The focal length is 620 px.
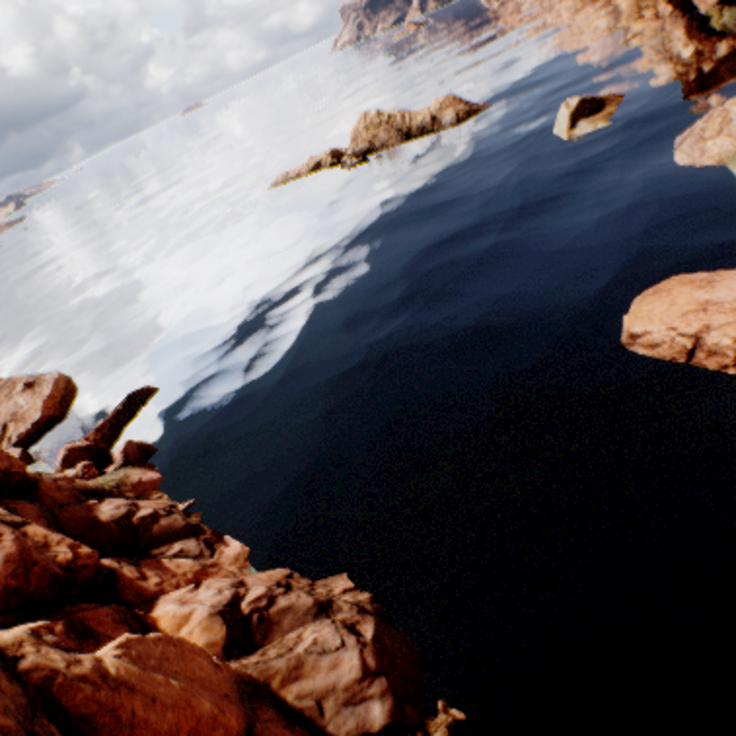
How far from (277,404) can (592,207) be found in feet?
41.5

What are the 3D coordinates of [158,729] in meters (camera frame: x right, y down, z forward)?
(-2.05, 3.53, 5.68)

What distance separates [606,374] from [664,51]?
3049cm

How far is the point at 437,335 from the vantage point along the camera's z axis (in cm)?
1843

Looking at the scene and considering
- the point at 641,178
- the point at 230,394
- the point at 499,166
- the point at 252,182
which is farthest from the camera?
the point at 252,182

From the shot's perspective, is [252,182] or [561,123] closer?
[561,123]

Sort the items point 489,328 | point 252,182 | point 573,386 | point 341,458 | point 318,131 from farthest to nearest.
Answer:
point 318,131 → point 252,182 → point 489,328 → point 341,458 → point 573,386

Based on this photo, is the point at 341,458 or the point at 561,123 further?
the point at 561,123

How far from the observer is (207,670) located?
24.4ft

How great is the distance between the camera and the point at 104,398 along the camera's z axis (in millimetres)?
24973

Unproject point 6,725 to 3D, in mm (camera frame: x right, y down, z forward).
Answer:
(-2531, 2500, 4013)

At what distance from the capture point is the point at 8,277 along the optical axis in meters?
72.2

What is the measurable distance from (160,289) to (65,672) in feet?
111

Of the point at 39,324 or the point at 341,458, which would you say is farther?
the point at 39,324

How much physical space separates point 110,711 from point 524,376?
1168 centimetres

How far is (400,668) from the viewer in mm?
8945

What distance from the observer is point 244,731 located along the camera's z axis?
22.3 feet

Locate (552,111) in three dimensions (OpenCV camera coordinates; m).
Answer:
(9.72, -13.46, 35.37)

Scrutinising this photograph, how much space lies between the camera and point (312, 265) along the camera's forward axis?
95.6 feet

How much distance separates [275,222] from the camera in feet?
130

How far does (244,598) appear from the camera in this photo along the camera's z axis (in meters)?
9.82

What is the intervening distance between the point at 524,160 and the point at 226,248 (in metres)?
18.5

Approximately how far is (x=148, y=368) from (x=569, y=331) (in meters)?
17.4
